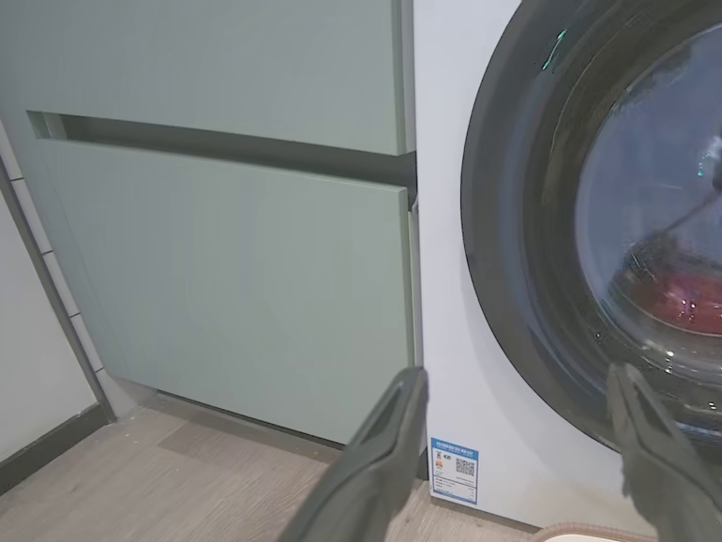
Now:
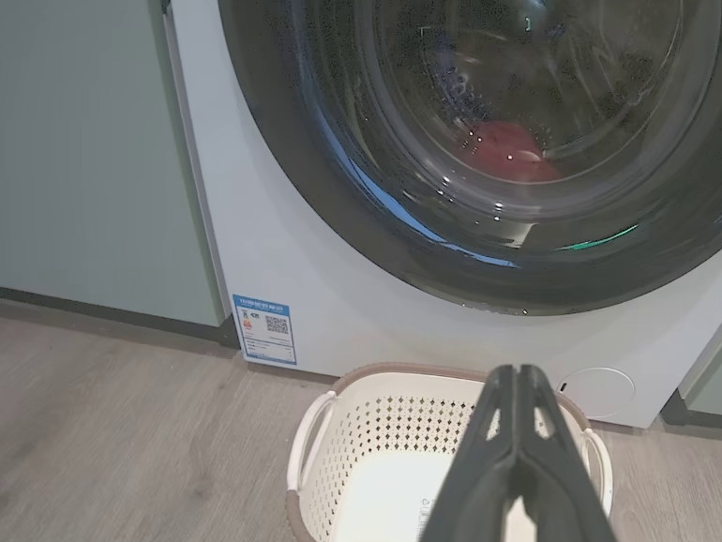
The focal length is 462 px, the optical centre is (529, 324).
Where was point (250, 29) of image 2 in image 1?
[484, 225]
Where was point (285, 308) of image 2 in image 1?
[475, 453]
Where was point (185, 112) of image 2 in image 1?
[415, 286]
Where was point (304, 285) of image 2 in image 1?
[495, 433]
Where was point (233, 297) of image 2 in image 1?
[430, 439]
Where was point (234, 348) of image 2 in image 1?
[421, 479]
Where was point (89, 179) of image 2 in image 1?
[330, 336]
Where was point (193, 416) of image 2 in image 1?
out of view
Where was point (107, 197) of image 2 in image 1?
[342, 351]
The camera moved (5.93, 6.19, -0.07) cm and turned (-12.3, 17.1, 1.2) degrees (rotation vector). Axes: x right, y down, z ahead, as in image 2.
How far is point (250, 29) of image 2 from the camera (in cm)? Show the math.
Match in image 1: (484, 225)
Lens distortion: too large to triangulate
Depth by eye ≈ 33.7 cm
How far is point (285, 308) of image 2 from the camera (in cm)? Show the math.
Match in image 1: (475, 453)
Lens distortion: small
Without the rotation = (475, 453) rotated by (12.3, -17.1, -1.2) degrees = (332, 359)
Shift in y = 359 - 308 = 51 px
Pixels from centre = 359 - 324 = 35 px
Depth = (focal length × move down - pixels from centre × move ahead) / shift = (462 × 6.19 - 35 × (-0.07)) / 51 = (2859.78 - (-2.45)) / 51 = 2862.23 / 51 = 56.1 cm
